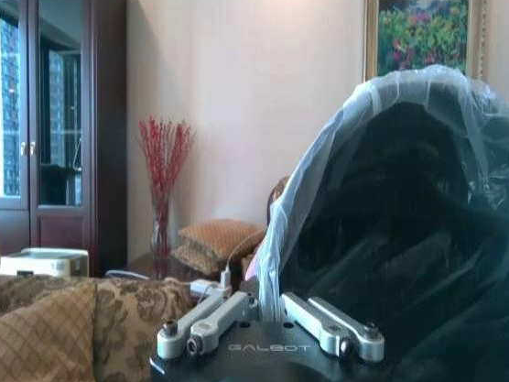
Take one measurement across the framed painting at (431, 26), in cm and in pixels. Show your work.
Actual size ≈ 78.2 cm
Edges: (365, 27), (484, 26)
Apparent size = √((484 − 365)² + (27 − 26)²) = 119 px
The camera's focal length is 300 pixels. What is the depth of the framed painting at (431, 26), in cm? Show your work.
Depth = focal length × actual size / apparent size = 300 × 78.2 / 119 = 197.1 cm
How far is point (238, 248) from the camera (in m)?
1.69
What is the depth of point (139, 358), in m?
0.80
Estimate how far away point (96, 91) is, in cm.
192.5
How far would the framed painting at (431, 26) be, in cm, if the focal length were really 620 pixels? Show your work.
Depth = focal length × actual size / apparent size = 620 × 78.2 / 119 = 407.4 cm
